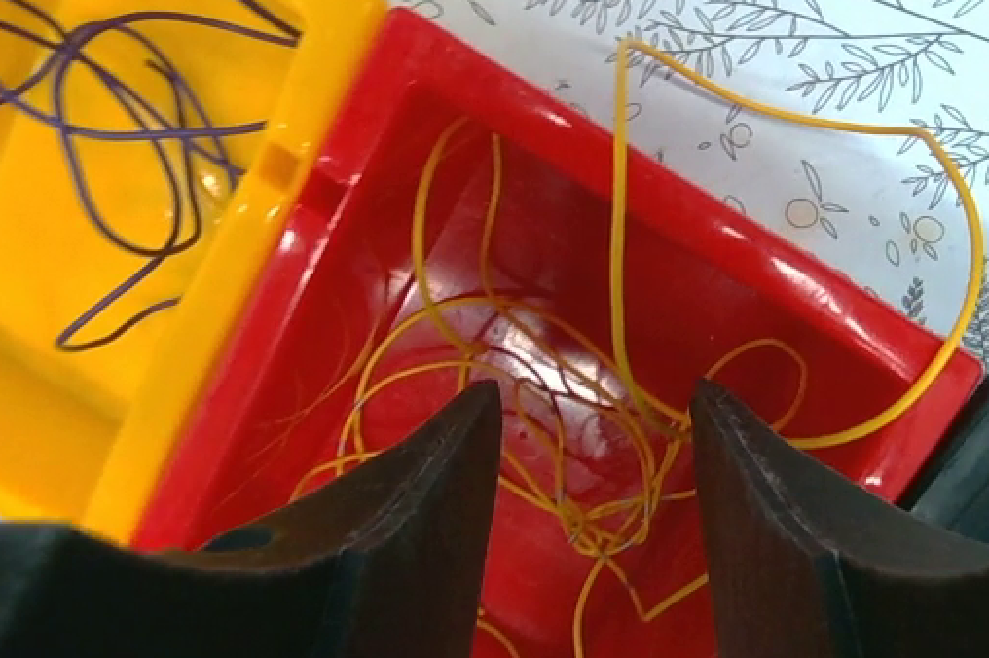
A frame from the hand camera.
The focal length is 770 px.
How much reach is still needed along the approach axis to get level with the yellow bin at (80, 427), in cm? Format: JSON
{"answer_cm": 3.2}
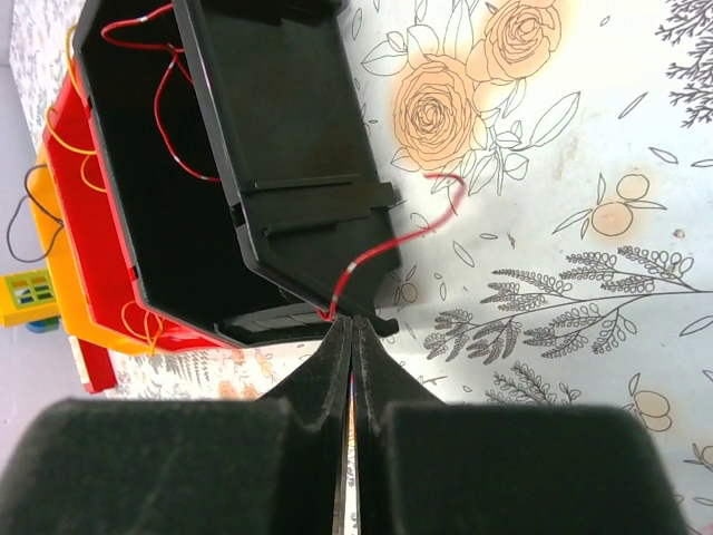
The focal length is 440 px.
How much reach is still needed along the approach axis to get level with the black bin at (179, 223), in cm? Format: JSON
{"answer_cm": 9.0}
